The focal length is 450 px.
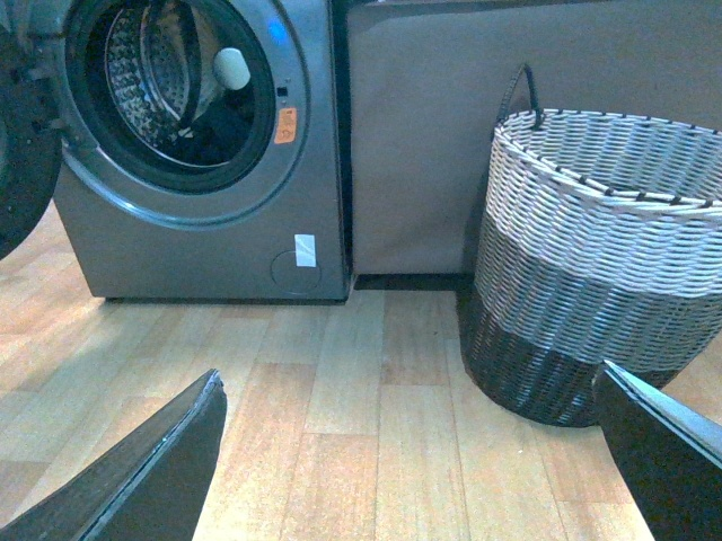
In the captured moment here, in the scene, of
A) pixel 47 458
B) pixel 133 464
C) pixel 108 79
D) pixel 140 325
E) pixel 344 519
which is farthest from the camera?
pixel 140 325

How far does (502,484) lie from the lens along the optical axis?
2.128 feet

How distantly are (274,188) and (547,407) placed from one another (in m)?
0.62

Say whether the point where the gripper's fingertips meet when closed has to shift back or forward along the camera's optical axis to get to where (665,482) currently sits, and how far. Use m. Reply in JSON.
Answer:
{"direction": "back", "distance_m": 0.021}

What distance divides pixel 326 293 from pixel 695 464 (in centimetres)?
94.5

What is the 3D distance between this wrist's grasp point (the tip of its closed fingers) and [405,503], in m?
0.61

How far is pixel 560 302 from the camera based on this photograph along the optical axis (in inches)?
24.23

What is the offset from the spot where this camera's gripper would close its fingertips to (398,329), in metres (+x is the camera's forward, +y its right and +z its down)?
(0.846, 0.071, 0.091)

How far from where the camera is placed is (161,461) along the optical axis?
0.245ft

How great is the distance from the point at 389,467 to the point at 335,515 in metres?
0.11

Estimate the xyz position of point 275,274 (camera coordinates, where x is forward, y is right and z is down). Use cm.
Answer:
(99.3, -18.9, -0.3)

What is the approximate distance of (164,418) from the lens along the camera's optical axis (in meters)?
0.08

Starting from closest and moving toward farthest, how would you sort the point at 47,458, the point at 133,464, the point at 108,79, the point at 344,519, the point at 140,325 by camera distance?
1. the point at 133,464
2. the point at 344,519
3. the point at 47,458
4. the point at 108,79
5. the point at 140,325

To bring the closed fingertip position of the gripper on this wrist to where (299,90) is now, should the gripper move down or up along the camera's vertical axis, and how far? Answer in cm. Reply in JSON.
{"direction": "up", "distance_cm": 34.3}

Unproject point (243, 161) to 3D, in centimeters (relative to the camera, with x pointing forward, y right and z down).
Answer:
(85.5, -22.5, -21.8)

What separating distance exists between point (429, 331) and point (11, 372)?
0.83 metres

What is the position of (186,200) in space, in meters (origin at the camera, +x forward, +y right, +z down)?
(0.898, -0.350, -0.152)

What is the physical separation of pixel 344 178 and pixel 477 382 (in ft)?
1.55

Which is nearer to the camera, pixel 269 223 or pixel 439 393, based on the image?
pixel 439 393

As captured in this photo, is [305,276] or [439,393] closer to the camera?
[439,393]

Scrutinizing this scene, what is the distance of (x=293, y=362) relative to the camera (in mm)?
873

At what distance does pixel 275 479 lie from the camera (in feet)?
2.17

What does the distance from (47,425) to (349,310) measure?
591 mm

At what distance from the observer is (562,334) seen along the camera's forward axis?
2.078 ft

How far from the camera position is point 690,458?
0.242 feet

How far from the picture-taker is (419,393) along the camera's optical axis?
2.630 ft

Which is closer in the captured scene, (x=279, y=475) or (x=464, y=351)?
(x=279, y=475)
